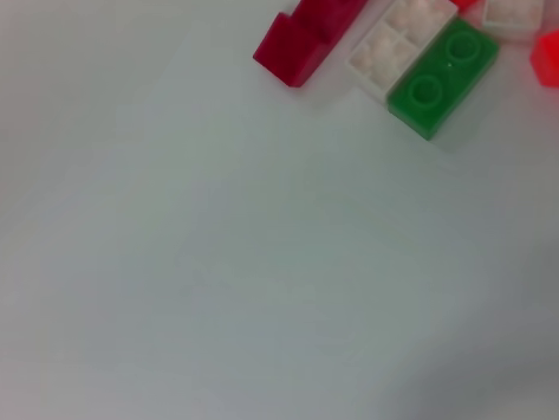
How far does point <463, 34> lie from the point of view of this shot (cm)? approximately 20.6 cm
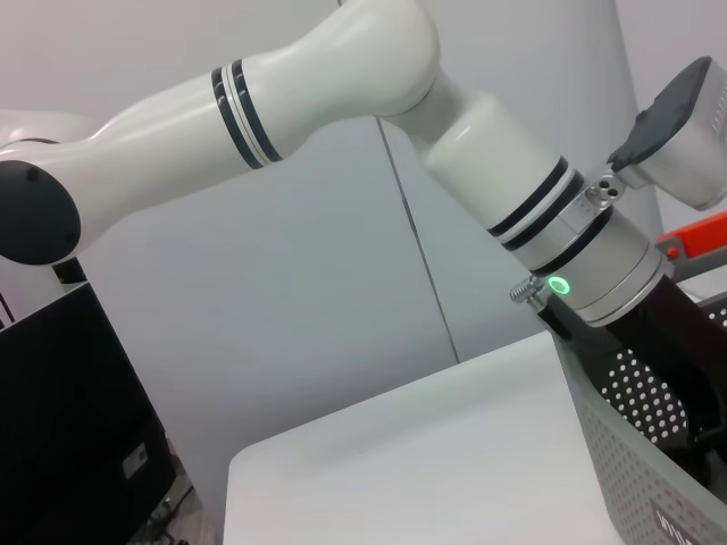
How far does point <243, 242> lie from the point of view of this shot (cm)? approximately 85.7 cm
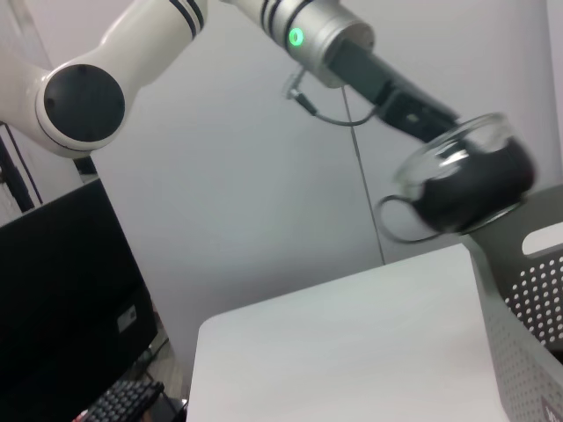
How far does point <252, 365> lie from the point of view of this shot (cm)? approximately 69.6 cm
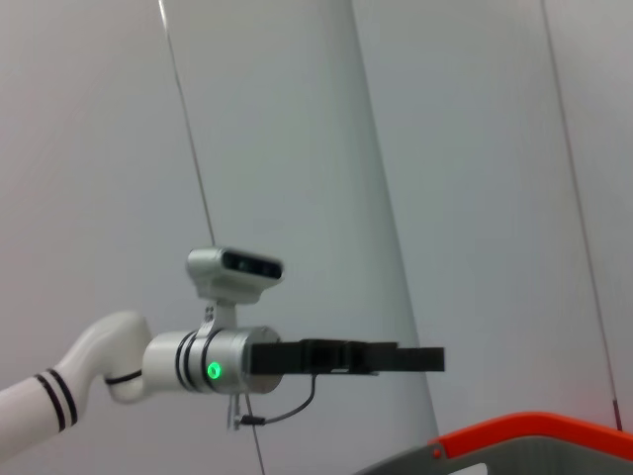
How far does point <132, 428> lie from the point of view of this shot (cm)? approximately 89.7 cm
